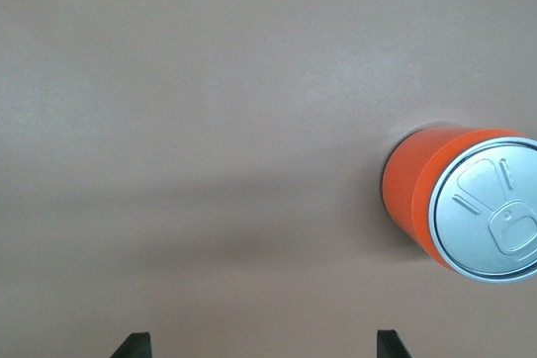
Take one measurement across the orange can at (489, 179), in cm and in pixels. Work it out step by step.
Real size: about 16.5 cm
Endpoints: (450, 268), (511, 130)
Size in the image = sqrt((511 - 450)^2 + (268 - 130)^2) = 151 px
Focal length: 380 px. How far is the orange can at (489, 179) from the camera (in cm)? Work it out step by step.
Distance = focal length * real size / size in the image = 380 * 16.5 / 151 = 41.5 cm
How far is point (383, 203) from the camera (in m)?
0.622
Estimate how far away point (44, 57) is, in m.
0.592
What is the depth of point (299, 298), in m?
0.662
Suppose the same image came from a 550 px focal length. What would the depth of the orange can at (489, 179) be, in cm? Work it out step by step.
Distance = focal length * real size / size in the image = 550 * 16.5 / 151 = 60.1 cm
